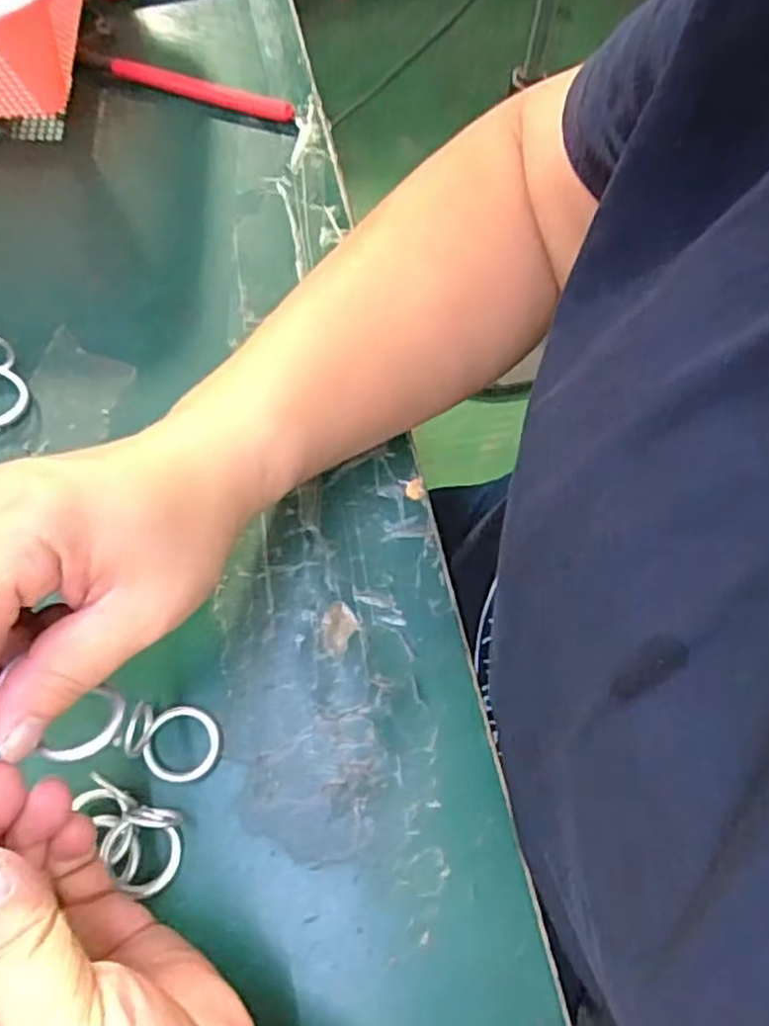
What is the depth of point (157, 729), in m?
0.275
